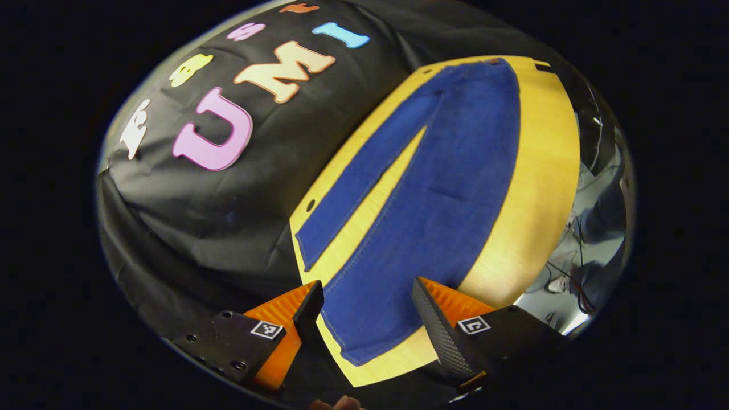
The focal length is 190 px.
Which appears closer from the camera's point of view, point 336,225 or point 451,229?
point 451,229

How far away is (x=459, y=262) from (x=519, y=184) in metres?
0.14

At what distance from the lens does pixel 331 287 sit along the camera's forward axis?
336mm

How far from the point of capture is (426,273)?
0.707 feet

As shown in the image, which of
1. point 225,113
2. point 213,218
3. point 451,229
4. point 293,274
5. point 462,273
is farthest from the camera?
point 293,274

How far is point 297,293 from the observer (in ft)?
0.38

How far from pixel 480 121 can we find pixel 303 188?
0.69 meters

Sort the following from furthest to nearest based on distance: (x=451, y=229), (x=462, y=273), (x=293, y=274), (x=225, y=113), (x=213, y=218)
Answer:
(x=293, y=274) > (x=213, y=218) > (x=225, y=113) > (x=451, y=229) > (x=462, y=273)

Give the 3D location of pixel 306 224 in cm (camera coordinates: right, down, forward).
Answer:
(-19.4, 6.3, 59.5)

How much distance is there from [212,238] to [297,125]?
643mm

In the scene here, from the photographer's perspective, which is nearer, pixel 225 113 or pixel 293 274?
pixel 225 113

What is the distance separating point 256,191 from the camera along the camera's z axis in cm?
62.9

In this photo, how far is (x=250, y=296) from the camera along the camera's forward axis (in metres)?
0.58

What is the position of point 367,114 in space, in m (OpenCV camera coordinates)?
(0.017, -0.477, 0.716)

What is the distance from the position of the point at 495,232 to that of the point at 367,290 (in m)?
0.22

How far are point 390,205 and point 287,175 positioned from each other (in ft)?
1.67

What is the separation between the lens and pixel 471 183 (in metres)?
0.23

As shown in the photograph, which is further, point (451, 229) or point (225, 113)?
point (225, 113)

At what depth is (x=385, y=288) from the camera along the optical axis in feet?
0.82

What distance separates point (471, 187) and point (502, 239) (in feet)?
0.32

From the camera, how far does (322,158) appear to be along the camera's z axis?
2.358ft

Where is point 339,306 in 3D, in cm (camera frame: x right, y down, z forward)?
(-4.5, 20.7, 29.2)

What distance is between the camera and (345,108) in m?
0.65
